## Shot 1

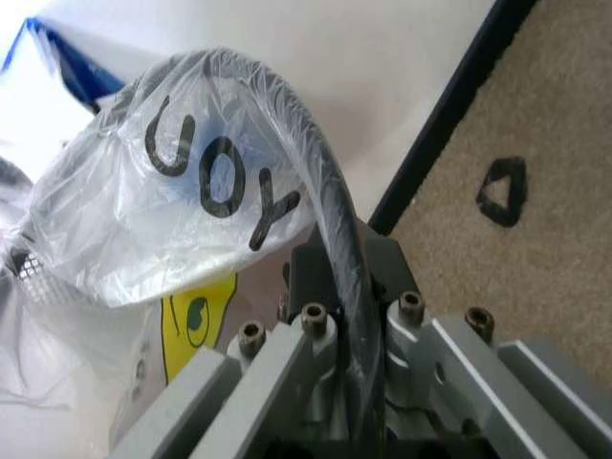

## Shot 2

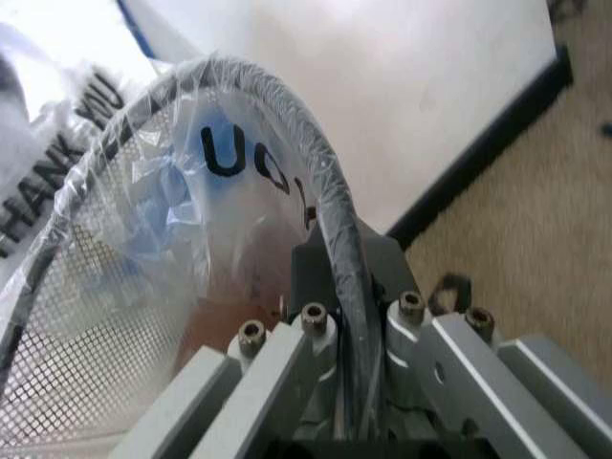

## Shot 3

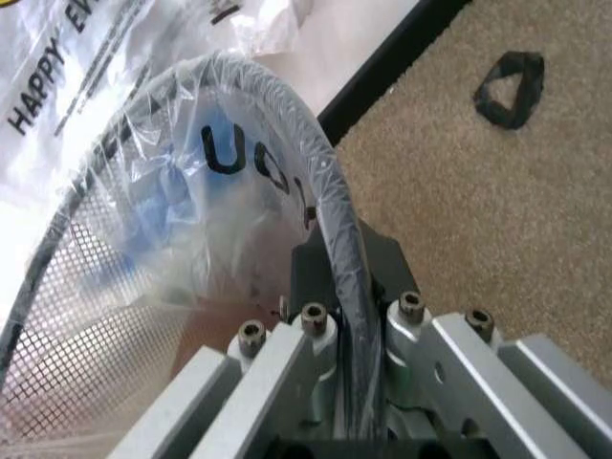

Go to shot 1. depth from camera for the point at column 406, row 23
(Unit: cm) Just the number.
36.9
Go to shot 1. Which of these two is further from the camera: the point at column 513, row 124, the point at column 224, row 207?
point at column 513, row 124
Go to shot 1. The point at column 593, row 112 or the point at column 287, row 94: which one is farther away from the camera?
point at column 593, row 112
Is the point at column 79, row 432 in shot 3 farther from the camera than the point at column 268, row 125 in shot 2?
Yes
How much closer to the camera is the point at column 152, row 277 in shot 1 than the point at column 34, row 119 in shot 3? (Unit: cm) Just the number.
12.3
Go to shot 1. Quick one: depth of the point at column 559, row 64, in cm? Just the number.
35.6
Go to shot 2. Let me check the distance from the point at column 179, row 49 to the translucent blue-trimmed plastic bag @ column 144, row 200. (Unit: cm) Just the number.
21.2
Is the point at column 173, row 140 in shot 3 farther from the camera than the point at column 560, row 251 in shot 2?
No
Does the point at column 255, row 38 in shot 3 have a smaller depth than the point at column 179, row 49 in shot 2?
Yes
